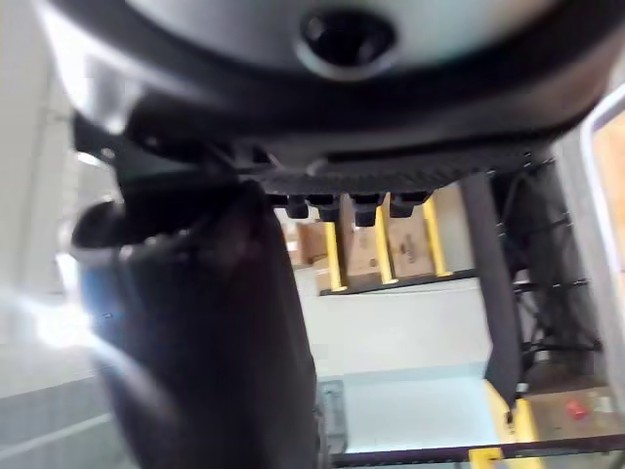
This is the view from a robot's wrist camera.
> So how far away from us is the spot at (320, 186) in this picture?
67 millimetres
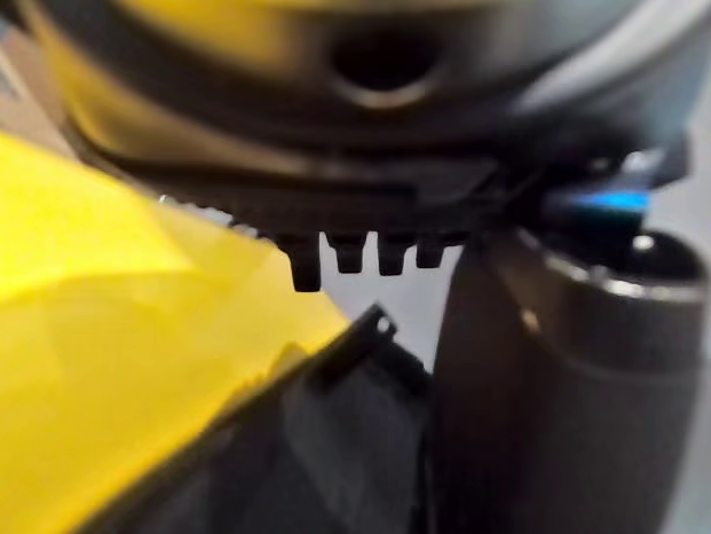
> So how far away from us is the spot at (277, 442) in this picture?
102 millimetres
